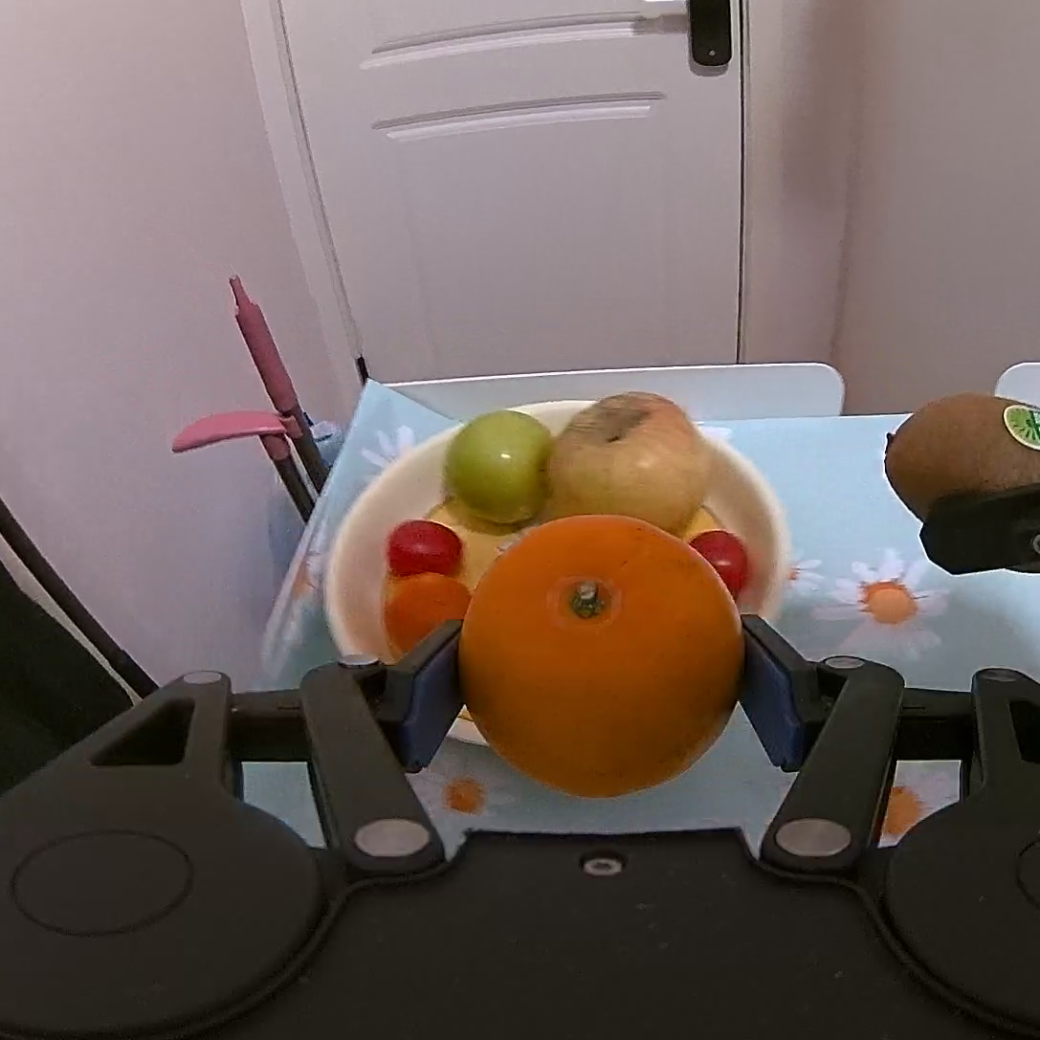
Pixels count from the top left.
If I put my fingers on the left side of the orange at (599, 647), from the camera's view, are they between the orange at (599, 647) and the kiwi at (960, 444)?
no
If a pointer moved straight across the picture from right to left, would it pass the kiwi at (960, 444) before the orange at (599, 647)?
yes
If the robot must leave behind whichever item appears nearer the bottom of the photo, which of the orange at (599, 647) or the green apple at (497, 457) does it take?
the green apple
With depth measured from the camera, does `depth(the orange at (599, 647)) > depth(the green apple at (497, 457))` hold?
no
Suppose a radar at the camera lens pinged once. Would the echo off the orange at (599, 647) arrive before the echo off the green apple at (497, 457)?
yes
